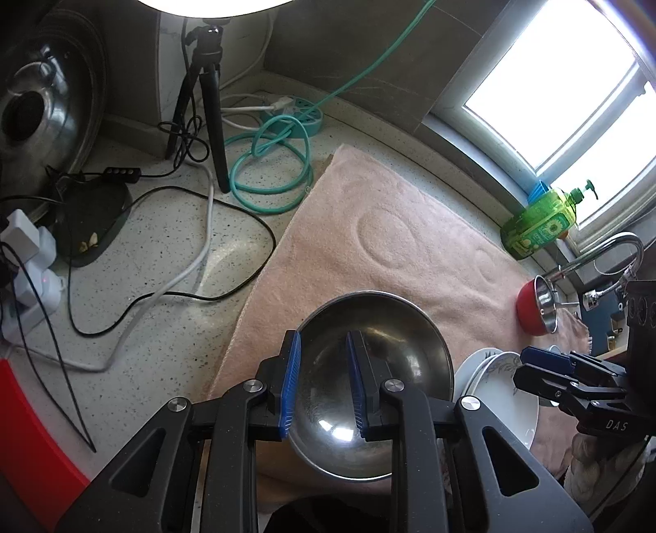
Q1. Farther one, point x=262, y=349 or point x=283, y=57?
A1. point x=283, y=57

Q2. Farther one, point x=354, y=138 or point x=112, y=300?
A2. point x=354, y=138

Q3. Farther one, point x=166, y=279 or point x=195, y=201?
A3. point x=195, y=201

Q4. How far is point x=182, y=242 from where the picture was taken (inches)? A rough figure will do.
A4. 10

